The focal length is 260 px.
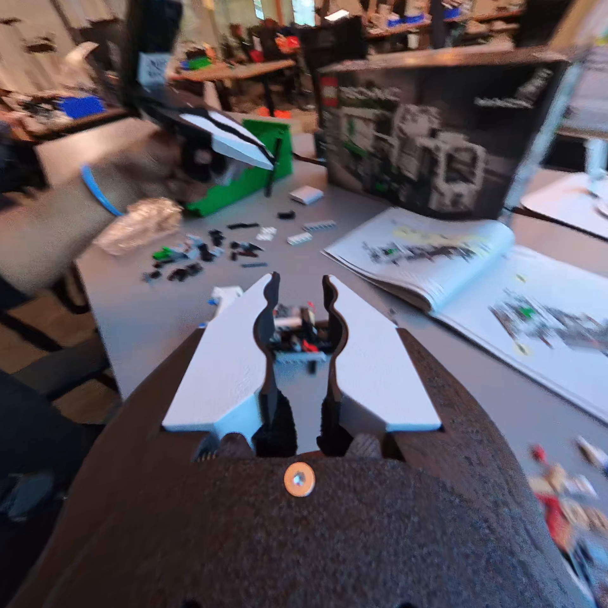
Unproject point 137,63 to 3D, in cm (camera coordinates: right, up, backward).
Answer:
(-16.7, 24.3, -25.7)

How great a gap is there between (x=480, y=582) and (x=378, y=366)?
4.6cm

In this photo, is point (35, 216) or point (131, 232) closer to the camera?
point (35, 216)

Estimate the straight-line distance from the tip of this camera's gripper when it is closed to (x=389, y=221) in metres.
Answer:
0.343

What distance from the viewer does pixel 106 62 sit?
7.131 ft

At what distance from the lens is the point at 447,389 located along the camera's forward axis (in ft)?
0.235

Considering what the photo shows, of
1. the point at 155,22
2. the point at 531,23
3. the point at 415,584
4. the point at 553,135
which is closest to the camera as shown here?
the point at 415,584

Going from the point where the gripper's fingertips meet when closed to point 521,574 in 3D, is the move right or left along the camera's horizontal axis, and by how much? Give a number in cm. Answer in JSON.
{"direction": "right", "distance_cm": 3.4}

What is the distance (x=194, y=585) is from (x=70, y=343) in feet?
5.892

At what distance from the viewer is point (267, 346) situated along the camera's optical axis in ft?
0.870

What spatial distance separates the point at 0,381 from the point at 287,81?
572.1 centimetres

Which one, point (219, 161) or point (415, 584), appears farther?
point (219, 161)

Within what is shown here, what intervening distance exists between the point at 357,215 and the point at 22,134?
3134 mm

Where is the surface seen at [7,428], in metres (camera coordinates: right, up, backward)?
(-0.259, -0.109, -0.223)

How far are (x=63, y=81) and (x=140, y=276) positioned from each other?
3.276 meters

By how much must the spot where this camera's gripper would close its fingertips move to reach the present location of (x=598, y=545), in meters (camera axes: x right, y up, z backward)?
(0.187, -0.167, -0.008)

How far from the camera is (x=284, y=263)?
40.6 cm

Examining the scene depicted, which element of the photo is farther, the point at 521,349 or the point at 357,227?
the point at 357,227

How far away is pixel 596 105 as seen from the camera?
0.285m

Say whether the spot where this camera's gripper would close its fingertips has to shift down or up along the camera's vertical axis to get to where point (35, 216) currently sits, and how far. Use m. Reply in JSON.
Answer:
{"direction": "up", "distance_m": 0.088}

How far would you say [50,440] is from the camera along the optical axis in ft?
0.822

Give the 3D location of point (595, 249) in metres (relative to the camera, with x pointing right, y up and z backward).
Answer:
(0.373, 0.070, -0.327)

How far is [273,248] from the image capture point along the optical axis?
0.437 meters

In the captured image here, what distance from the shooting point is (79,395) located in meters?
1.168

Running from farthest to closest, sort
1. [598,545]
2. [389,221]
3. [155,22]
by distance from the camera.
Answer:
[389,221] > [155,22] > [598,545]

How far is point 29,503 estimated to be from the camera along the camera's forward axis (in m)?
0.205

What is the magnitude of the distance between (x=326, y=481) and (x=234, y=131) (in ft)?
1.145
